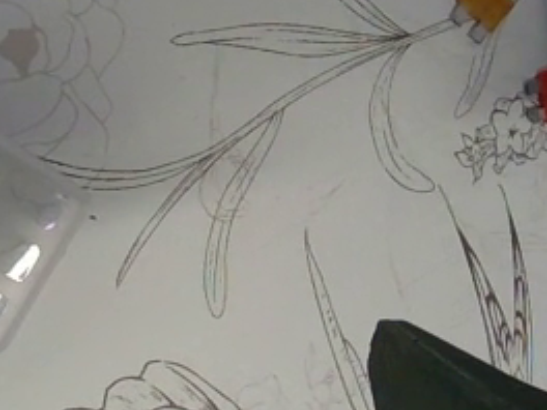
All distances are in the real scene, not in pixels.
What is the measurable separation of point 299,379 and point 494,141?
108 millimetres

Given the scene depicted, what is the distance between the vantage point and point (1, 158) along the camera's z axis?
0.214 m

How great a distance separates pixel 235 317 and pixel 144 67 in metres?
0.081

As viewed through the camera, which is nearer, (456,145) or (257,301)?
(257,301)

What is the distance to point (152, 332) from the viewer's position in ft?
0.782

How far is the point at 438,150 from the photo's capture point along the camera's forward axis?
0.286 meters

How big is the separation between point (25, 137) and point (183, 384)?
0.088 metres

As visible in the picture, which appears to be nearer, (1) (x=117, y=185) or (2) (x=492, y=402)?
(2) (x=492, y=402)

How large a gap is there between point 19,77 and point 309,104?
0.092 meters

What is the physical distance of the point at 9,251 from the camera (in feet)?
0.710

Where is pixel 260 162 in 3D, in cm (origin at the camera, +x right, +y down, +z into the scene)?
(-0.5, -1.3, 25.3)

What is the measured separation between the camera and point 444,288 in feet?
0.952

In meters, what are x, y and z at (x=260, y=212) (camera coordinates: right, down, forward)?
(-0.005, 0.002, 0.254)

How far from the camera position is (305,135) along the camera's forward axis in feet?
0.856

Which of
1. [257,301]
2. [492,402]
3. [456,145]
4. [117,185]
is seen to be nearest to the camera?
[492,402]

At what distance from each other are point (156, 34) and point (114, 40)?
13 mm

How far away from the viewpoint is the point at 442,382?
0.392 feet

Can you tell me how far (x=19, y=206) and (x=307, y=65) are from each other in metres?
0.101

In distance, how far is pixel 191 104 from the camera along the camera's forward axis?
241 millimetres

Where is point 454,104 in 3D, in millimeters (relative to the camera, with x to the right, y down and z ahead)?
(60, -34, 289)

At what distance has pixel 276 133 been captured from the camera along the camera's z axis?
0.256 meters

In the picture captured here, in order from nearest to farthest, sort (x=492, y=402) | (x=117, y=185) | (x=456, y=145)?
(x=492, y=402) < (x=117, y=185) < (x=456, y=145)

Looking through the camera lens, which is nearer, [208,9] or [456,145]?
[208,9]
